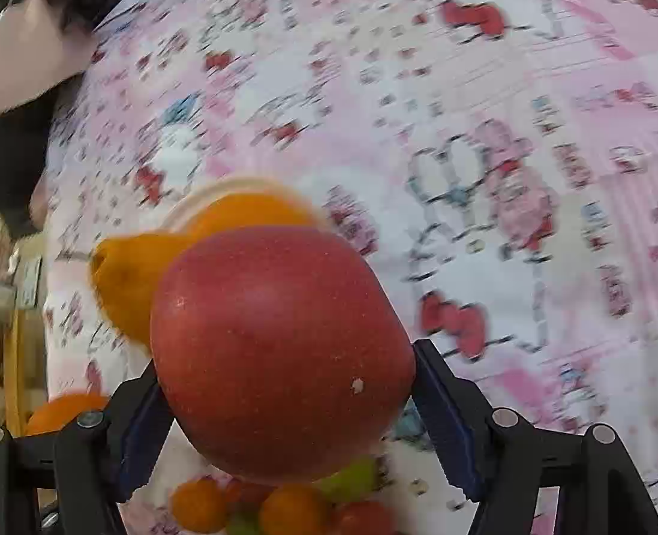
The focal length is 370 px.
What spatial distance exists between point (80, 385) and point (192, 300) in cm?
35.3

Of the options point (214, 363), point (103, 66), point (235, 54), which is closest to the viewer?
point (214, 363)

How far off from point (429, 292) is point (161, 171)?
11.02 inches

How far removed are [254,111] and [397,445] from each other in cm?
28.0

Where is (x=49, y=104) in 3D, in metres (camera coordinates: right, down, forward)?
(-0.442, -0.257, 0.422)

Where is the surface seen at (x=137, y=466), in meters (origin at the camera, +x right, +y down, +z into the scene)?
(-0.043, 0.047, 0.068)

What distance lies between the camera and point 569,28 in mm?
176

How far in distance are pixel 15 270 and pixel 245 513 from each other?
7.445ft

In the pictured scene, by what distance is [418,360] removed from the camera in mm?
102

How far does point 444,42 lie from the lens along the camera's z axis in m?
0.223

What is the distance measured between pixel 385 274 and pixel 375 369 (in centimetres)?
13.9

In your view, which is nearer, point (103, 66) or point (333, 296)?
point (333, 296)

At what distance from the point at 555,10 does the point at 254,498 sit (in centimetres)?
39.3

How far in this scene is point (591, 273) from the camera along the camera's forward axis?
0.163 metres

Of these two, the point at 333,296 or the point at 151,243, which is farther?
the point at 151,243

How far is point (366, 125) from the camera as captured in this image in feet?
0.816

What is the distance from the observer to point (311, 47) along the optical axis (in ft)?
0.945

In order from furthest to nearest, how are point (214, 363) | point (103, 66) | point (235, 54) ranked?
point (103, 66) → point (235, 54) → point (214, 363)

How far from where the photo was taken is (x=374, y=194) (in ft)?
0.778

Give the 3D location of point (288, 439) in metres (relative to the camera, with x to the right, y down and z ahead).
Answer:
(-0.009, 0.042, 0.082)

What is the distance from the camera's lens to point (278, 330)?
7.9 cm

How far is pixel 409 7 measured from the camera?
0.242m

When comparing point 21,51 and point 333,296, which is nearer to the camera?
point 333,296
